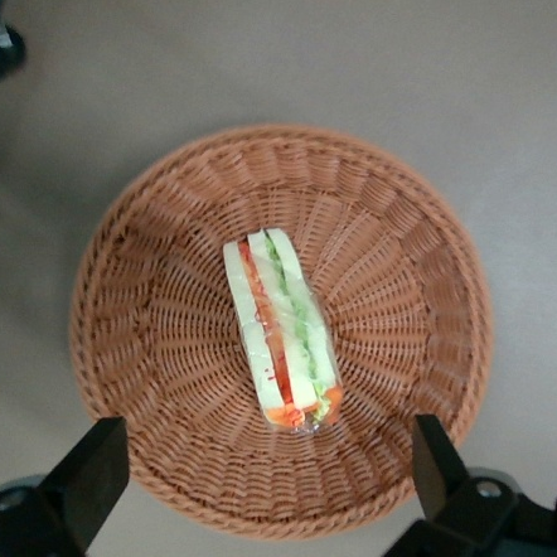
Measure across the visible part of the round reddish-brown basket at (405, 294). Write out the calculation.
True size ≈ 29.3 cm
Edges: (137, 480), (423, 179)
Apparent size = sqrt((423 - 137)^2 + (480 - 179)^2) = 415 px
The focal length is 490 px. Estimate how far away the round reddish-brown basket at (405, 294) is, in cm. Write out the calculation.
Depth = focal length * true size / apparent size = 490 * 29.3 / 415 = 34.6 cm
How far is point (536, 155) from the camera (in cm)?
38.0
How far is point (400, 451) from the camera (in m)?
0.37
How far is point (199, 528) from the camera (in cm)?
41.5
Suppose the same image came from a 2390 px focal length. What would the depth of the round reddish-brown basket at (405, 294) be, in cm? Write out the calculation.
Depth = focal length * true size / apparent size = 2390 * 29.3 / 415 = 168.7 cm
